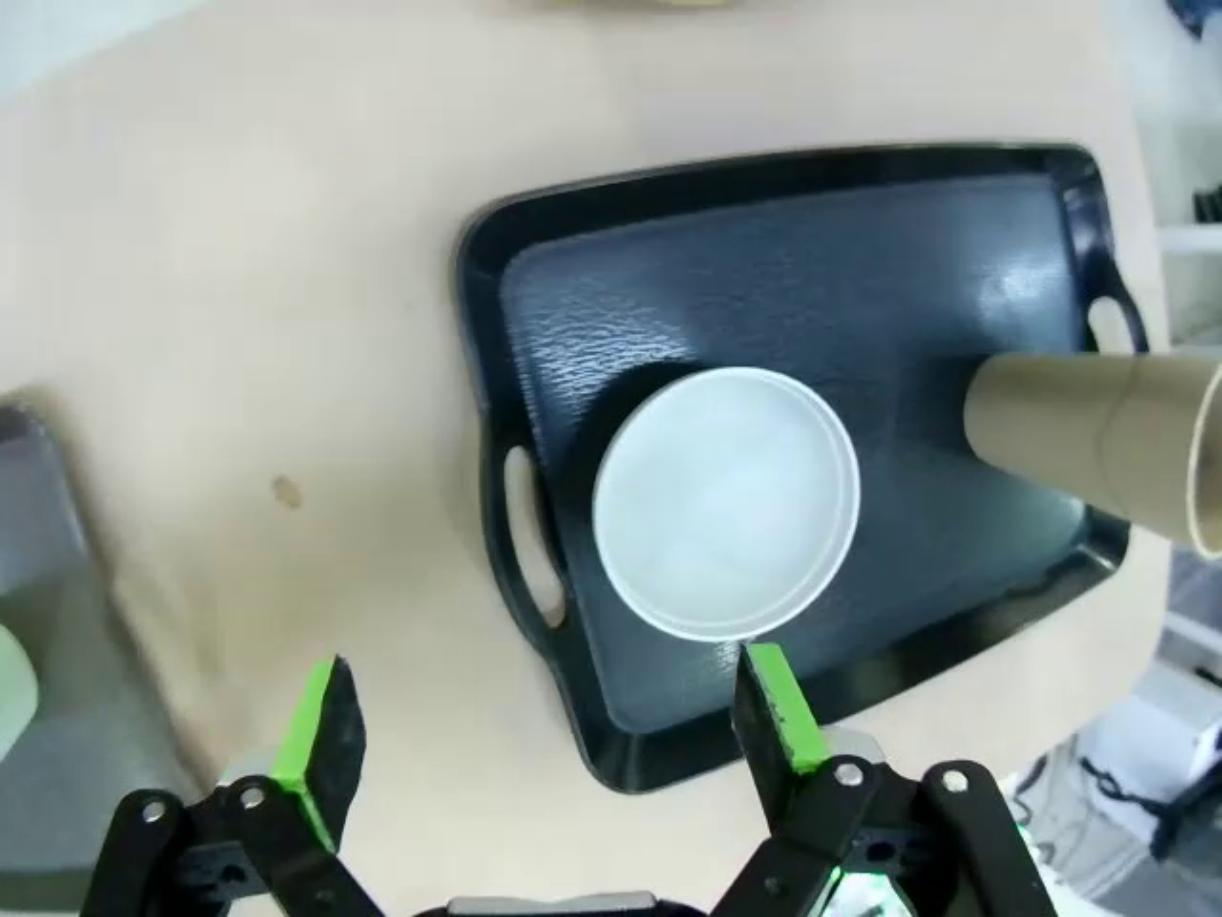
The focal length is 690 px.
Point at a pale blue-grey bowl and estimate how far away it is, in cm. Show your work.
Position in the image: (726, 501)
Edge pixels: (726, 367), (726, 640)
Apparent size = 640 − 367 = 273 px
Actual size ≈ 11.2 cm
Depth = focal length × actual size / apparent size = 690 × 11.2 / 273 = 28.3 cm
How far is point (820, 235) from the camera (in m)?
0.314
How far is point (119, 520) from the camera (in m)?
0.274
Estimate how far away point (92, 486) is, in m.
0.269
